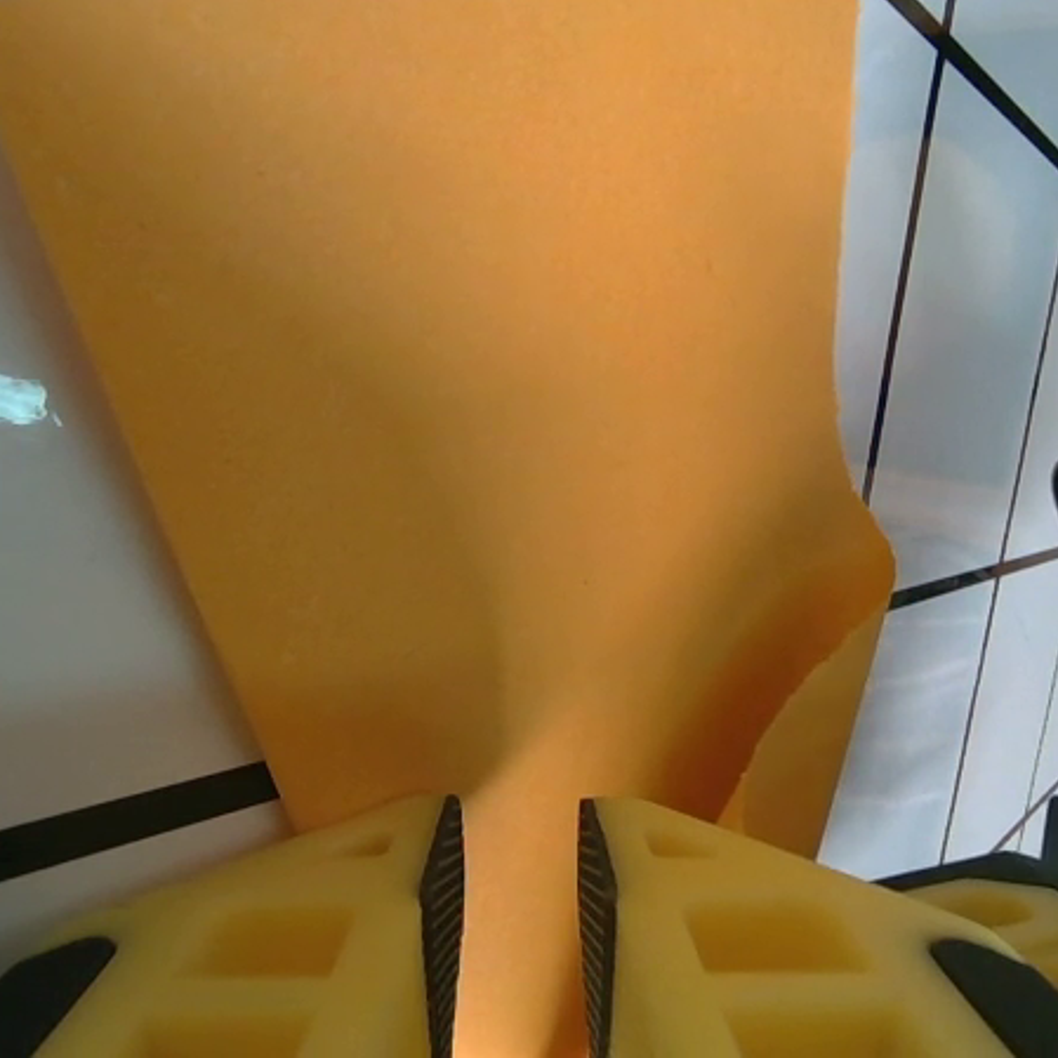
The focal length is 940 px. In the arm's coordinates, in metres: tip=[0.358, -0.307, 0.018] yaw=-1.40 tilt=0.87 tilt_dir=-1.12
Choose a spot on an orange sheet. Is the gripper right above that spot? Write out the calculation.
Orange sheet: pixel (441, 227)
Going straight down, the gripper lands at: (468, 810)
Error right in the image: about -0.001 m
Error up in the image: about 0.059 m
Image right, in the arm's axes = (cos(yaw), sin(yaw)) = (cos(-1.40), sin(-1.40)) = (0.170, -0.985)
Image up, in the arm's axes = (-sin(yaw), cos(yaw)) = (0.985, 0.170)
Move = error right * image right + error up * image up = -0.001 * (0.170, -0.985) + 0.059 * (0.985, 0.170) = (0.058, 0.011) m
Goal = tip + move = (0.358, -0.307) + (0.058, 0.011) = (0.416, -0.296) m
Distance to move = sqrt(0.058^2 + 0.011^2) = 0.059 m
Lined up (within 0.02 m)? 0.059 >= 0.02, so no
